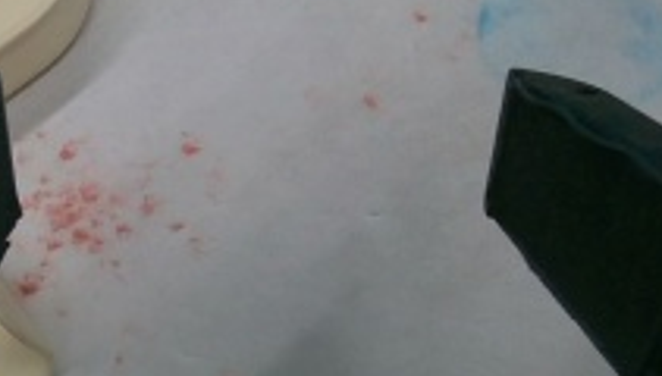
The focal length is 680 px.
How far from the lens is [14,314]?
144mm

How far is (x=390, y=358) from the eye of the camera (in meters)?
0.140

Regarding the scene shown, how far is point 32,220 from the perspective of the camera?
157 mm

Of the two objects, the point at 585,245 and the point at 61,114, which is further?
the point at 61,114

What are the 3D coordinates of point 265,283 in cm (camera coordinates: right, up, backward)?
(-1.5, -2.1, -14.8)

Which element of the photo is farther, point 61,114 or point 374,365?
point 61,114

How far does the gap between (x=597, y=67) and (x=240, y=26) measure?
0.289ft

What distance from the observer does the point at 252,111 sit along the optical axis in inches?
6.65

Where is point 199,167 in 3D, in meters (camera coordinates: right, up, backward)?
(-0.032, 0.005, -0.162)

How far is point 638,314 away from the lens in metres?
0.084

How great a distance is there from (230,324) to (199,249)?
0.062ft

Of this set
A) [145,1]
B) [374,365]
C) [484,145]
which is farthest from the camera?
[145,1]

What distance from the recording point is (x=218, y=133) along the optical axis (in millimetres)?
166

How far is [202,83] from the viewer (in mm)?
174

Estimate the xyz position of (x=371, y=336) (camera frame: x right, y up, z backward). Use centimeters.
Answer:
(0.7, -3.0, -14.3)

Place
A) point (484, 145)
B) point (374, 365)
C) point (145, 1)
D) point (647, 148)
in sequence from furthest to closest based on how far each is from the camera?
point (145, 1), point (484, 145), point (374, 365), point (647, 148)

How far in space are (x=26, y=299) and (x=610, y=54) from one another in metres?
0.148

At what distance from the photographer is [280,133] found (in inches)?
6.52

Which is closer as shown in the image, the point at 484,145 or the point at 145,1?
the point at 484,145

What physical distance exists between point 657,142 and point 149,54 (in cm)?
13.1

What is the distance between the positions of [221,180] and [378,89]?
0.045m

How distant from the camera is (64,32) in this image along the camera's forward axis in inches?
6.86
